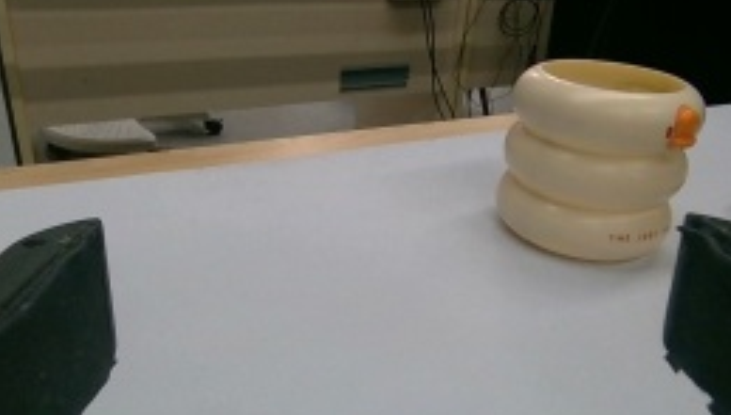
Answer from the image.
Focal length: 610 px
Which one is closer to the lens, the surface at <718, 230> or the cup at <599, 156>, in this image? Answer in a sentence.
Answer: The surface at <718, 230> is nearer.
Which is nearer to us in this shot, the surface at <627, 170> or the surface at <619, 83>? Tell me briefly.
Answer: The surface at <627, 170>, by the look of it.
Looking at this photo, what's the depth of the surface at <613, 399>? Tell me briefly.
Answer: Close to 0.262 m.
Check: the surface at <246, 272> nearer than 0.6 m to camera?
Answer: yes
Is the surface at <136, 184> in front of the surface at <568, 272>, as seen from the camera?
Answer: no
